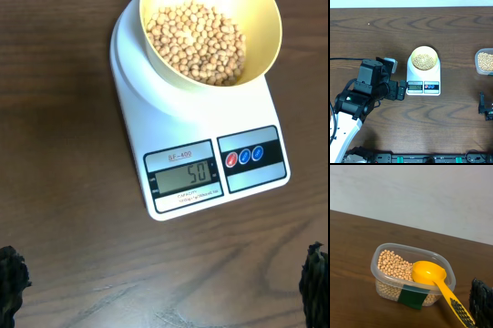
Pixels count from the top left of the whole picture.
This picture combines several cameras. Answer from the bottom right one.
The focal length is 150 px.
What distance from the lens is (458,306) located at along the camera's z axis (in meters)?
0.221

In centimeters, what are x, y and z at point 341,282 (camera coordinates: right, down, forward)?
(-14.4, 7.4, 28.8)

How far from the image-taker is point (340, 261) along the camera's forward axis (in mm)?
336

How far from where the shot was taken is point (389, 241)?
1.579 feet

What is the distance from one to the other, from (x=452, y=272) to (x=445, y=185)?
0.384 meters

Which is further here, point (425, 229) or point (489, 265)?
point (425, 229)

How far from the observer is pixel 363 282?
0.303m

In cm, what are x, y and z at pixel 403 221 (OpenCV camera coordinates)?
(-3.3, -10.3, 61.4)

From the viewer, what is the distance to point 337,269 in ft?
1.020

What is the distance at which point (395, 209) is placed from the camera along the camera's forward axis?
1.916ft

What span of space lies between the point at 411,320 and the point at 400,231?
357 millimetres

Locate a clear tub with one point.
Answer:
(385, 289)

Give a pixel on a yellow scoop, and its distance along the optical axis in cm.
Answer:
(429, 273), 29.4 cm

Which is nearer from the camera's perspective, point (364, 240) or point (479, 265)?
point (364, 240)

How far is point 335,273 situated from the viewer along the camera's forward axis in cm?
30.2

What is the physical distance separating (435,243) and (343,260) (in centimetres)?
33.7

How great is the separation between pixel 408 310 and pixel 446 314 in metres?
0.076

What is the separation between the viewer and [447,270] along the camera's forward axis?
306mm

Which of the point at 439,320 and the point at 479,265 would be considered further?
the point at 479,265
